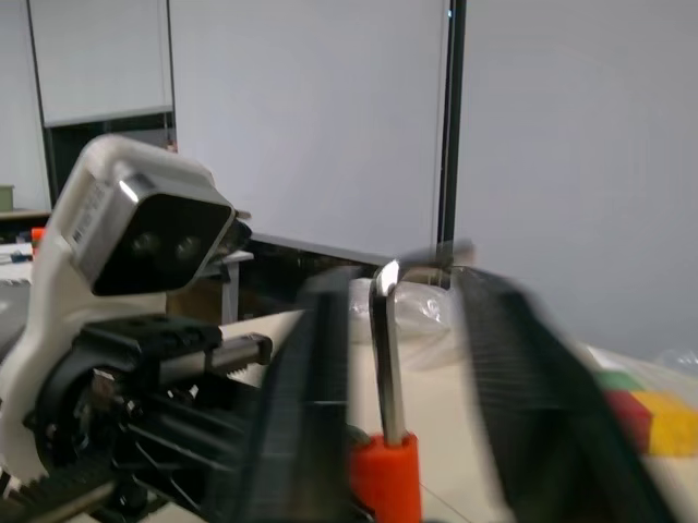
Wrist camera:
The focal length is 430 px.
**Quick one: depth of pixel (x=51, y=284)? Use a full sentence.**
The distance from the camera to pixel (x=51, y=284) comes out to 12.0 cm.

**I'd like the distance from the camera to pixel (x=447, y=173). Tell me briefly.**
Judging by eye, pixel (x=447, y=173) is 92.1 cm from the camera.

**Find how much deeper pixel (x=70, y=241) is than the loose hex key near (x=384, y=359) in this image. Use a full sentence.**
In this image, pixel (x=70, y=241) is behind the loose hex key near (x=384, y=359) by roughly 2.8 cm.

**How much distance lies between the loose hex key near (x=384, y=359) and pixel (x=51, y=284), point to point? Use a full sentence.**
The real-world distance between the loose hex key near (x=384, y=359) and pixel (x=51, y=284) is approximately 9.6 cm.

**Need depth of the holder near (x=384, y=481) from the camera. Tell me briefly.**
The scene depth at the holder near (x=384, y=481) is 9.1 cm.

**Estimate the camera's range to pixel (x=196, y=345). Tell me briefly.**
Pixel (x=196, y=345) lies at roughly 13.5 cm from the camera.

